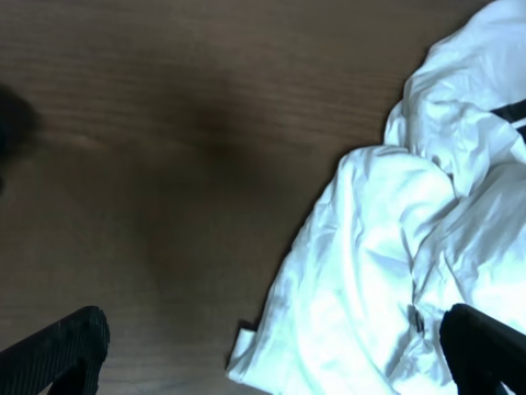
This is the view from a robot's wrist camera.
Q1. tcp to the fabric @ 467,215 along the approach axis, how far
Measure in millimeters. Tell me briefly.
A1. The fabric @ 467,215 is 181 mm ahead.

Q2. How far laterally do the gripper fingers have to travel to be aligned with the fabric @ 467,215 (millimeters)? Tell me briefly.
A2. About 155 mm right.

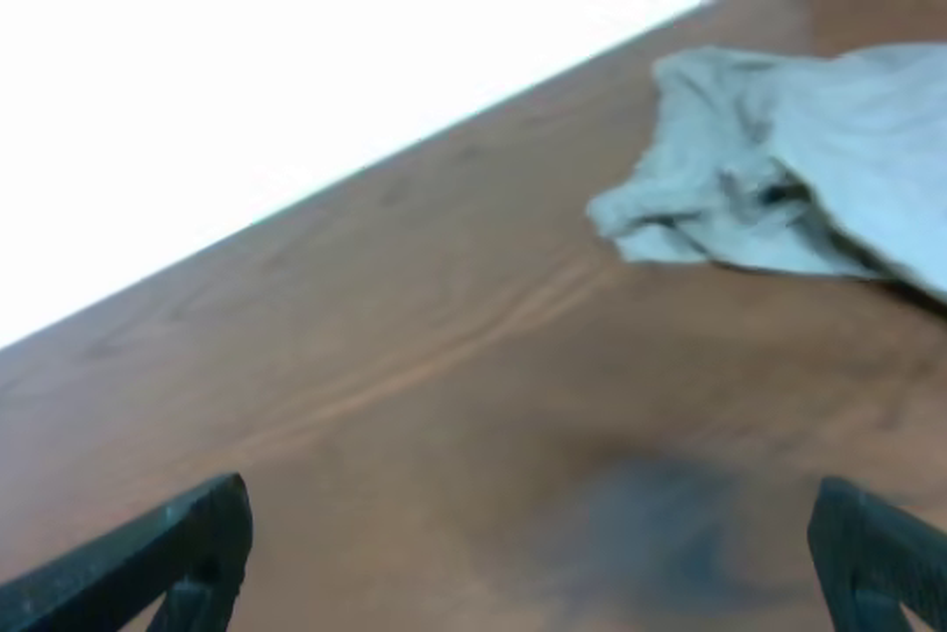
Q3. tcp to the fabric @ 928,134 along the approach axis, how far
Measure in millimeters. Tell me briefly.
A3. The fabric @ 928,134 is 320 mm ahead.

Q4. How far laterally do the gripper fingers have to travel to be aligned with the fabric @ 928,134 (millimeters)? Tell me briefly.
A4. About 264 mm right.

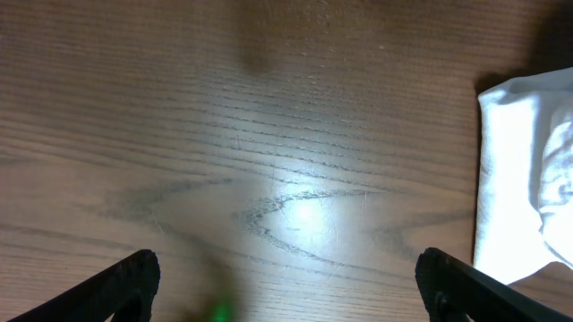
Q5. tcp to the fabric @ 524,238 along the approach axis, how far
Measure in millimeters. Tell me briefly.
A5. The fabric @ 524,238 is 106 mm ahead.

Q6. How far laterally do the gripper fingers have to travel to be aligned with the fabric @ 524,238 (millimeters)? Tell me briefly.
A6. About 185 mm right.

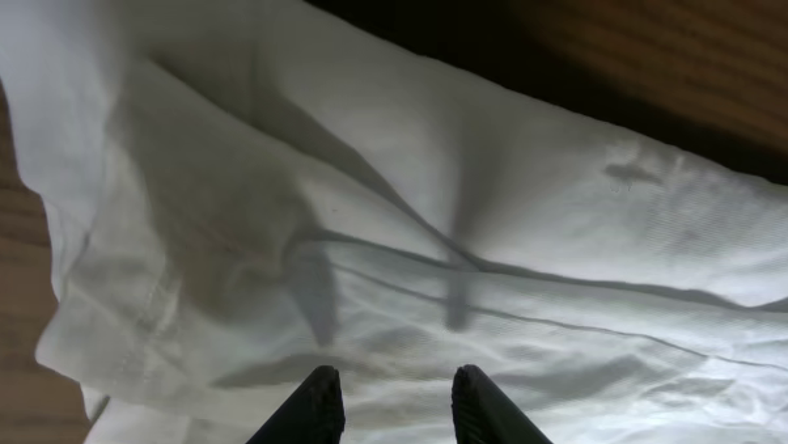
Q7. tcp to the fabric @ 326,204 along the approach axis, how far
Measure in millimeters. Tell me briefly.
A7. The fabric @ 326,204 is 10 mm ahead.

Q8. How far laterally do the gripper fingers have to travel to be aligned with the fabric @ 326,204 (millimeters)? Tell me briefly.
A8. About 14 mm left.

